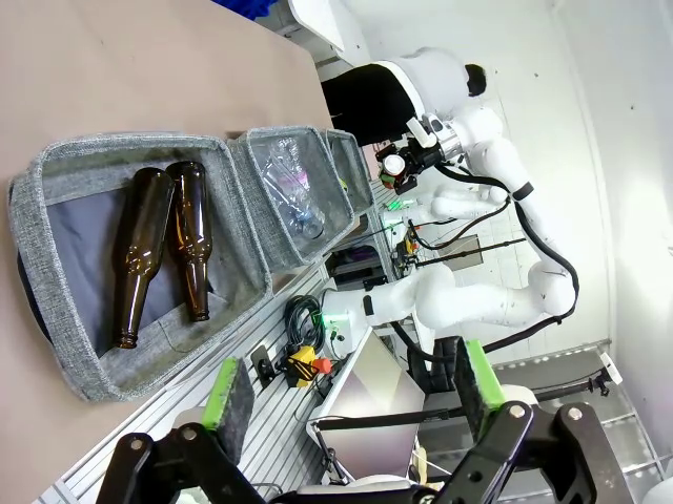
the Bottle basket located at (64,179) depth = 31 centimetres
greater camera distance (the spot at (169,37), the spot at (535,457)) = the spot at (169,37)
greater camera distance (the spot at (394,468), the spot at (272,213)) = the spot at (394,468)
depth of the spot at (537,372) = 359 centimetres
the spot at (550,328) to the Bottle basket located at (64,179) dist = 423 centimetres
